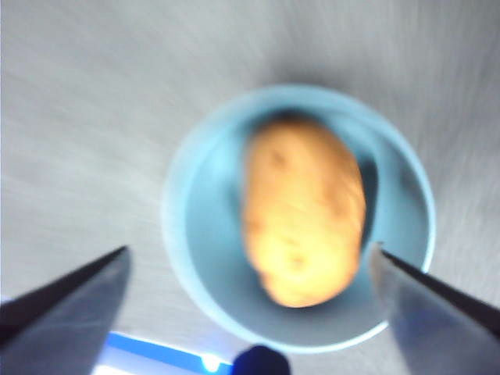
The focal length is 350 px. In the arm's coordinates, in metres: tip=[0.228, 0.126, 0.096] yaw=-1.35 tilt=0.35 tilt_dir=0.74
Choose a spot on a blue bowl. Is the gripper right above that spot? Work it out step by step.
Blue bowl: at (204, 187)
Spot straight below the gripper: (267, 237)
Gap right in the image: about -0.037 m
Gap up in the image: about 0.021 m
Image right, in the arm's axes = (cos(yaw), sin(yaw)) = (cos(-1.35), sin(-1.35)) = (0.219, -0.976)
Image up, in the arm's axes = (-sin(yaw), cos(yaw)) = (0.976, 0.219)
Move = gap right * image right + gap up * image up = -0.037 * (0.219, -0.976) + 0.021 * (0.976, 0.219) = (0.012, 0.041) m
Target = tip + move = (0.228, 0.126) + (0.012, 0.041) = (0.240, 0.167) m
Length of the move = sqrt(0.012^2 + 0.041^2) = 0.043 m
Lined up (within 0.02 m)? 0.043 >= 0.02, so no
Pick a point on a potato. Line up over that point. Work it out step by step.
Potato: at (305, 197)
Spot straight below the gripper: (267, 237)
Gap right in the image: about 0.017 m
Gap up in the image: about 0.020 m
Image right, in the arm's axes = (cos(yaw), sin(yaw)) = (cos(-1.35), sin(-1.35)) = (0.219, -0.976)
Image up, in the arm's axes = (-sin(yaw), cos(yaw)) = (0.976, 0.219)
Move = gap right * image right + gap up * image up = 0.017 * (0.219, -0.976) + 0.020 * (0.976, 0.219) = (0.023, -0.012) m
Target = tip + move = (0.228, 0.126) + (0.023, -0.012) = (0.251, 0.114) m
Length of the move = sqrt(0.023^2 + (-0.012)^2) = 0.026 m
Lined up to begin with (within 0.02 m)? 0.026 >= 0.02, so no
